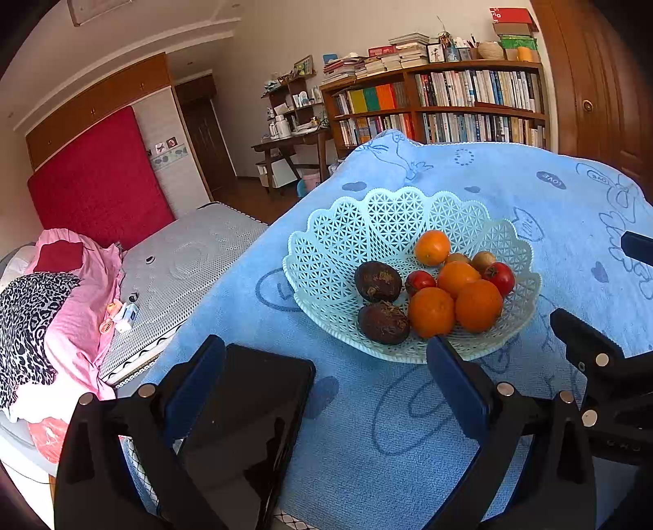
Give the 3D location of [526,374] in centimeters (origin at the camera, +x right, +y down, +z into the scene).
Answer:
(14.7, 7.8, 12.5)

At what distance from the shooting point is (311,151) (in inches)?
105.12

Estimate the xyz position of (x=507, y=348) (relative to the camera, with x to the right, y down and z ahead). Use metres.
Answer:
(0.141, 0.063, 0.147)

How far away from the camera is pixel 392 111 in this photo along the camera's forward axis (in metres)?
1.384

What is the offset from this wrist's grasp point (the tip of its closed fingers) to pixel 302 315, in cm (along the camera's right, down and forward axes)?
(-1.7, 0.5, 7.4)

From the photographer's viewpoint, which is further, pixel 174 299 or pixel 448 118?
pixel 448 118

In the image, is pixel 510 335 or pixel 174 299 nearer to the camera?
pixel 510 335

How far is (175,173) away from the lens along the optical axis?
2.842m

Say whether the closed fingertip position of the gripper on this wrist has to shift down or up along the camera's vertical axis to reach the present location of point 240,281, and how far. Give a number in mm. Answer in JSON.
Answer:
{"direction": "up", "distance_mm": 21}

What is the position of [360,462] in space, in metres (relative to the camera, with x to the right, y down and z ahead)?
(0.023, 0.121, 0.119)

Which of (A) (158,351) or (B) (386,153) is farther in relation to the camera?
(A) (158,351)

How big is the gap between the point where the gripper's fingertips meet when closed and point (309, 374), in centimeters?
6.0

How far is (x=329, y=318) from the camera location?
0.182m

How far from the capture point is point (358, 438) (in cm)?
13.4

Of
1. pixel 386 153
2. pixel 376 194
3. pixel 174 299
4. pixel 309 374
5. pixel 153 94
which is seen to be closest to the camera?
pixel 309 374

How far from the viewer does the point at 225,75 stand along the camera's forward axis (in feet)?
10.618

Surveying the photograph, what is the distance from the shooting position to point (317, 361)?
0.182 metres

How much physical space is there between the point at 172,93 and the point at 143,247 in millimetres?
2371

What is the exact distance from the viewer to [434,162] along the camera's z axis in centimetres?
47.0

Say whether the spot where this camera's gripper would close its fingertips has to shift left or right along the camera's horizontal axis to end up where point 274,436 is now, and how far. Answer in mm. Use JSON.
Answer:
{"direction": "left", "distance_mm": 32}

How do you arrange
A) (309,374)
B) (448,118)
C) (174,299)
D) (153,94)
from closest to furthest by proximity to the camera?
1. (309,374)
2. (174,299)
3. (448,118)
4. (153,94)

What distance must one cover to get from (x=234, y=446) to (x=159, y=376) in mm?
81

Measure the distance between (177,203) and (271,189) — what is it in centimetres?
135.3

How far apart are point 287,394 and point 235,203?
350.7cm

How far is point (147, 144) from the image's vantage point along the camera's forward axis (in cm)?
243.2

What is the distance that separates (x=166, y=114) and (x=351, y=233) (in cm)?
368.0

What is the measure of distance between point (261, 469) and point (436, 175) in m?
0.487
